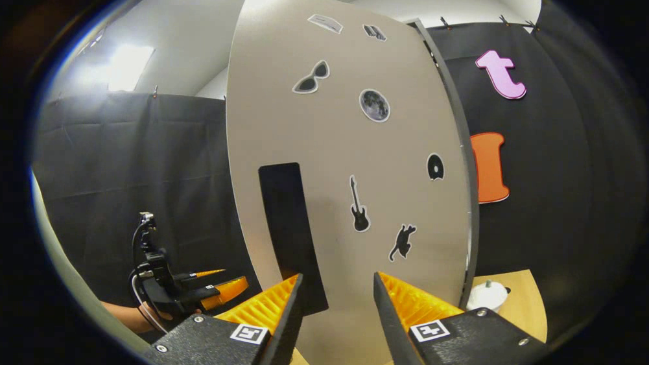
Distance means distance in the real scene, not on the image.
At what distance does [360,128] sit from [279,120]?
0.08 metres

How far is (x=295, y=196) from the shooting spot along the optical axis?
0.16 metres

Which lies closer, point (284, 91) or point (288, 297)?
point (288, 297)

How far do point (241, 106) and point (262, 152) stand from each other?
45 millimetres

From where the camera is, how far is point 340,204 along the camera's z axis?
0.18 m

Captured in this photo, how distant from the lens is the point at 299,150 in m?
0.16

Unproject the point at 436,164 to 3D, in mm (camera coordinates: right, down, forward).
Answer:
(140, -25, 231)

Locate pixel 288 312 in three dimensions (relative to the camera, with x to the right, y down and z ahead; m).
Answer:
(-0.022, 0.083, 0.095)

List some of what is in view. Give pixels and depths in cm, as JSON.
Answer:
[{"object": "black handle", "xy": [292, 235], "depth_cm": 15.5}, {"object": "door", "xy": [347, 202], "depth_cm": 18.2}]

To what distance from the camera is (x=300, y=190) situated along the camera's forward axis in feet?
0.53

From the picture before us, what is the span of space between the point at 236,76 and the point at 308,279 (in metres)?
0.20

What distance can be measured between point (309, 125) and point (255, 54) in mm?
93

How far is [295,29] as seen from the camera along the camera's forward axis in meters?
0.16

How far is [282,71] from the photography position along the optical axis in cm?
15.6

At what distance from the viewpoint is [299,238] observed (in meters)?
0.16

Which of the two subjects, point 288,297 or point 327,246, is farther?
point 327,246

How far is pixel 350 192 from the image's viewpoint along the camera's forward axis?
0.18m

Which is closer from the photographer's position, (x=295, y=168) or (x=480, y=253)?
(x=295, y=168)
